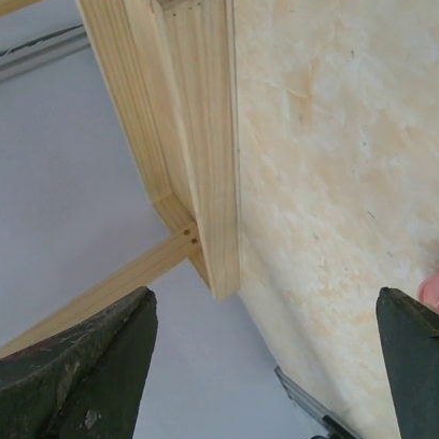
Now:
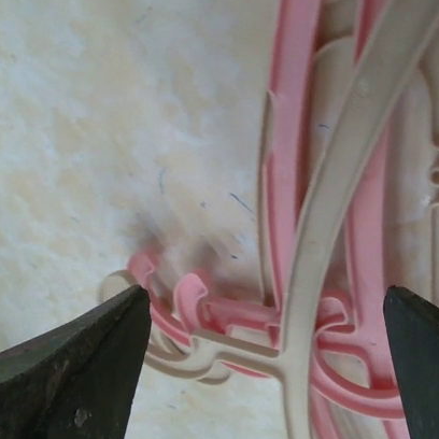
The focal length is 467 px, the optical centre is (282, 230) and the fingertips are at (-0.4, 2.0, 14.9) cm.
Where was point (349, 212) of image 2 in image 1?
out of view
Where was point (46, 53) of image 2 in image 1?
[392, 55]
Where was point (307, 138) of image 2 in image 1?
out of view
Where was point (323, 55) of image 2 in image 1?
out of view
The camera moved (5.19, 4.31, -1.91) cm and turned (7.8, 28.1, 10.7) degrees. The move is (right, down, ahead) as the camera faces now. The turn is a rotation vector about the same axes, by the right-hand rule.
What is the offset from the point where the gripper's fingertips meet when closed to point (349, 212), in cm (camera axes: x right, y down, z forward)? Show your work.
Match in image 1: out of view, so can't triangulate
Estimated depth ≈ 19.1 cm
Right of the camera = (x - centre x) × depth / focal length = (349 - 282) × 19.1 / 467 = 2.7 cm
Down from the camera = (y - centre y) × depth / focal length = (212 - 230) × 19.1 / 467 = -0.7 cm
Offset = (right, down, depth) - fingertips = (2.7, -0.7, 19.1) - (-0.4, 2.0, 14.9) = (3.1, -2.7, 4.2) cm
If I closed now, would that point be between the fingertips? no
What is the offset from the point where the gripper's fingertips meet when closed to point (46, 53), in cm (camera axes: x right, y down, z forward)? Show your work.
Match in image 1: (392, 55)
Lens distortion: small
Without the rotation = (392, 55) rotated by (-7.8, -28.1, -10.7) degrees = (131, 127)
Disparity in x = 131 - 46 = 85 px
Pixels from centre = 131 - 282 = -151 px
Depth = (focal length × move right - pixels from centre × move ahead) / disparity = (467 × 5.19 - (-151) × (-1.91)) / 85 = (2423.73 - 288.41) / 85 = 2135.32 / 85 = 25.1 cm
Right of the camera = (x - centre x) × depth / focal length = (46 - 282) × 25.1 / 467 = -12.7 cm
Down from the camera = (y - centre y) × depth / focal length = (53 - 230) × 25.1 / 467 = -9.5 cm
Offset = (right, down, depth) - fingertips = (-12.7, -9.5, 25.1) - (-0.4, 2.0, 14.9) = (-12.3, -11.5, 10.2) cm
If I closed now, would that point be between the fingertips? no
